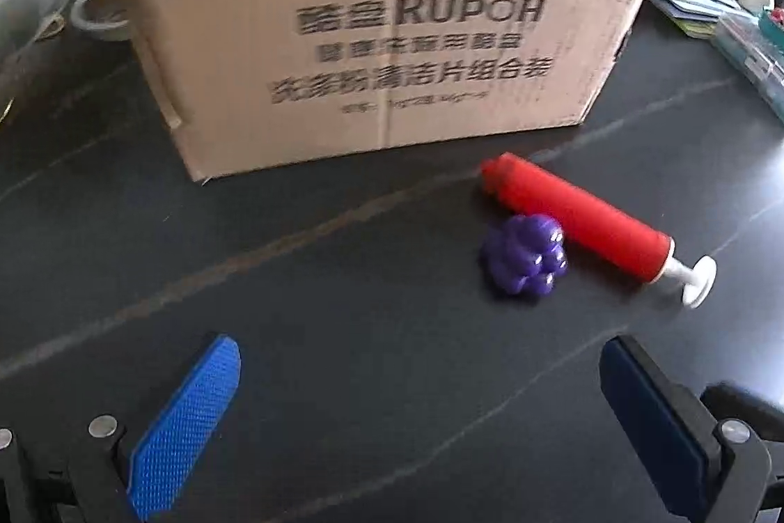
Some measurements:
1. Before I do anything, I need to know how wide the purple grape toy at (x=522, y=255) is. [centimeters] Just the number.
4
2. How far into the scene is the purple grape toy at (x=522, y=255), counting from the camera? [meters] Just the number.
0.18
